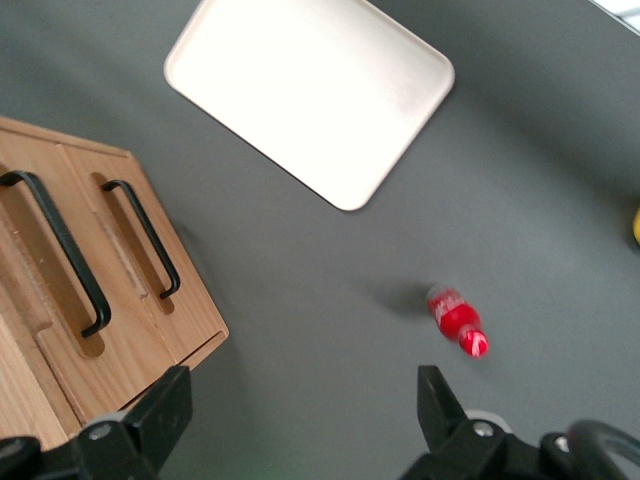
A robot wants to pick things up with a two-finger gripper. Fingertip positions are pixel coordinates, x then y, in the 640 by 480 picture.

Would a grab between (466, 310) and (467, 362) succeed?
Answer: Yes

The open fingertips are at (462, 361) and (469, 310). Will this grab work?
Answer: Yes

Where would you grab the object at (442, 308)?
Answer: [[444, 345], [482, 314]]

